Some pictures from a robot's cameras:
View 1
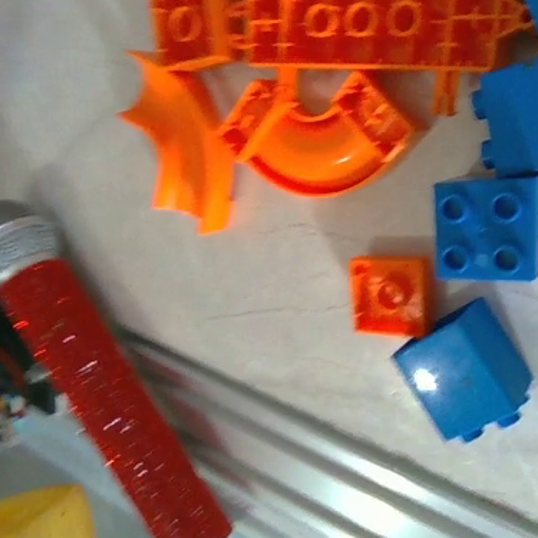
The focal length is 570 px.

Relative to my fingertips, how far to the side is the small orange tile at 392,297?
24 millimetres to the right
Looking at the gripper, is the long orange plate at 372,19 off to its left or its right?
Right
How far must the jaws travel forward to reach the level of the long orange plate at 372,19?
About 145 millimetres
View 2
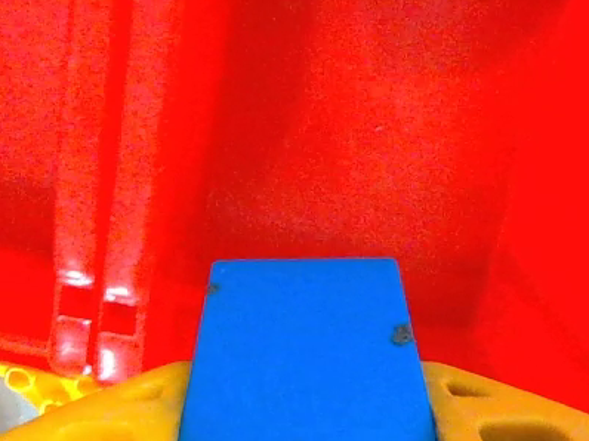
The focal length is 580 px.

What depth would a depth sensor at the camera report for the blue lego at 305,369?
About 78 millimetres
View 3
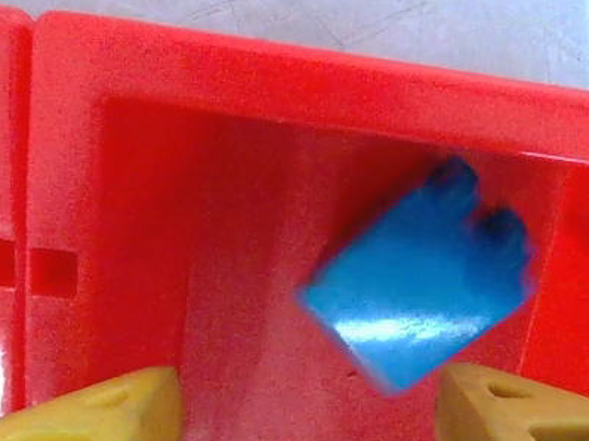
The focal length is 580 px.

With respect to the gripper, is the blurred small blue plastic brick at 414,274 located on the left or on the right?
Right
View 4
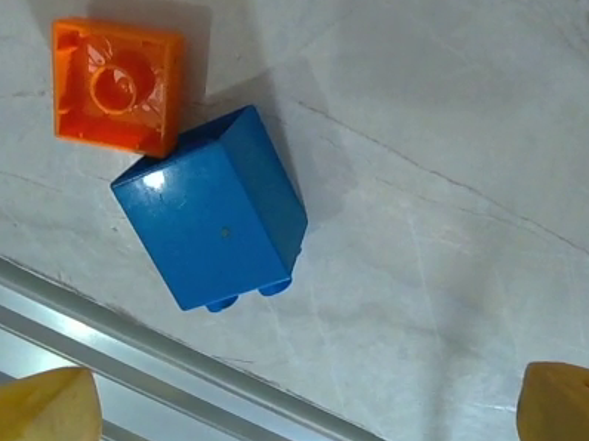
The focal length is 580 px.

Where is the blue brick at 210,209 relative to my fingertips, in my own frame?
22 millimetres to the left, then 5 millimetres up, then 52 millimetres forward
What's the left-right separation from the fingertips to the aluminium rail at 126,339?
61 millimetres to the left
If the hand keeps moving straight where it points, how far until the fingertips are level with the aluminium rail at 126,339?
About 87 millimetres
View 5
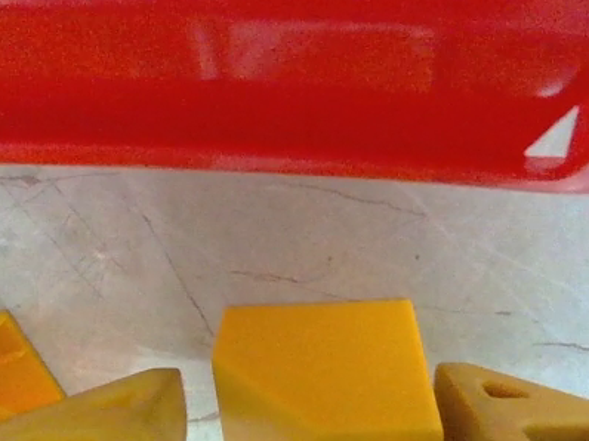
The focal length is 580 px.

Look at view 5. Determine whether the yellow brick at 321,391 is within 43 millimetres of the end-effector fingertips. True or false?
True
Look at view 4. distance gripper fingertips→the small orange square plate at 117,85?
About 96 millimetres
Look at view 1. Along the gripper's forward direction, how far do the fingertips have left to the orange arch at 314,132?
About 165 millimetres
